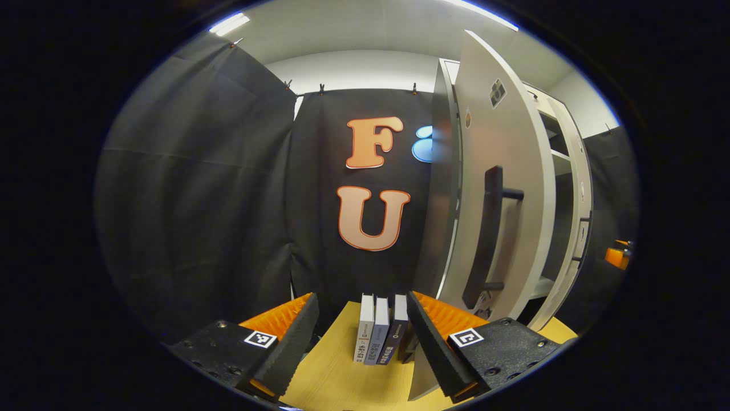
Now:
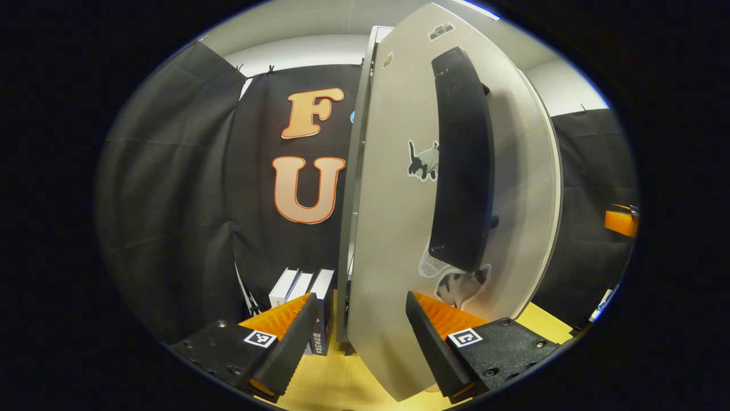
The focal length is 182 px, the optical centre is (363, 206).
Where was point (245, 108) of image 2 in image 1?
[301, 130]
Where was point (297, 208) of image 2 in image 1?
[361, 236]
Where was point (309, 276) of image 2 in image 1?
[385, 301]
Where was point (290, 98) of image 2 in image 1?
[349, 124]
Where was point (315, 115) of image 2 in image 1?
[377, 146]
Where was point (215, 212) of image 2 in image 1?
[276, 235]
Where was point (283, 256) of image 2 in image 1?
[344, 279]
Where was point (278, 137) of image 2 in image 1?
[341, 165]
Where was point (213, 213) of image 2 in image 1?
[273, 235]
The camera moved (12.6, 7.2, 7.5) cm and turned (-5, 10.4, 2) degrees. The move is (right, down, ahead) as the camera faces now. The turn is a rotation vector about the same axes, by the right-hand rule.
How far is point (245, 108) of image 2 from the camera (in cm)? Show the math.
Same point in image 1: (301, 130)
Lens distortion: too large to triangulate
Depth by eye ≈ 67.9 cm
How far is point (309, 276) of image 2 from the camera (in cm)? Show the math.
Same point in image 1: (385, 301)
Lens distortion: too large to triangulate
Depth by eye ≈ 43.6 cm
